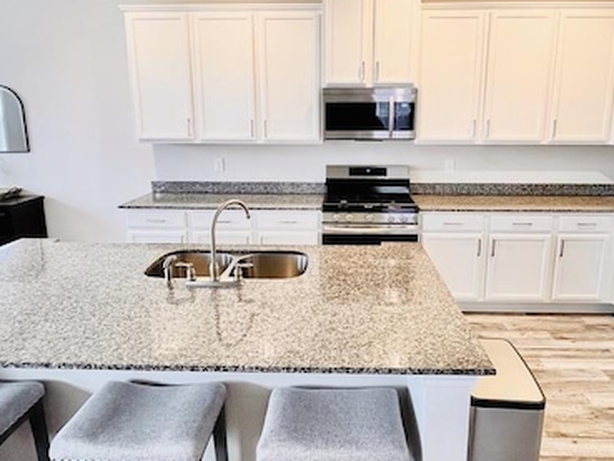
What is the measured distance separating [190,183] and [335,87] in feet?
5.39

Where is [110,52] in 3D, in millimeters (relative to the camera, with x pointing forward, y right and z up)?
(3933, -1717, 1588)

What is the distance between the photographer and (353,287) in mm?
1819

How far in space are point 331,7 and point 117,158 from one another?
2.38m

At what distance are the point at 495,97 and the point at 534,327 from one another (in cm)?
184

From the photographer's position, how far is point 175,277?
85.3 inches

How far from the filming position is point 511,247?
3409mm

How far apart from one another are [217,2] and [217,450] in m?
3.43

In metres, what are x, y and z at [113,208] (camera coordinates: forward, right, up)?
(4.29, -1.80, 0.22)

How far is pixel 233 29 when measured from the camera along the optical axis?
137 inches

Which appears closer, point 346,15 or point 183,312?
point 183,312

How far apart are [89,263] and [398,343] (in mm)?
1535

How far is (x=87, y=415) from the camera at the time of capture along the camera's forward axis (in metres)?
1.51

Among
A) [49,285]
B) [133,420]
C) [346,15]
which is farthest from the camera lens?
[346,15]

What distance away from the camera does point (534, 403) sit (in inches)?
58.7

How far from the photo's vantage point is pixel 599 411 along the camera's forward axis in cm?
240

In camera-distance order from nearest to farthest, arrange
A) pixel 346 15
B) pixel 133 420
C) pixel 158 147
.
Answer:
1. pixel 133 420
2. pixel 346 15
3. pixel 158 147

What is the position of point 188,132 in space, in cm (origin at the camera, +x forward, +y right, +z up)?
(373, -97, 84)

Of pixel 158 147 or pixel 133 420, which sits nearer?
pixel 133 420

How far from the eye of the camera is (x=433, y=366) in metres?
1.23

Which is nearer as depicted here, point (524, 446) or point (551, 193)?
point (524, 446)

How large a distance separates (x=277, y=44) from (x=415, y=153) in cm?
151

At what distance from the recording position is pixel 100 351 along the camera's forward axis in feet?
4.49
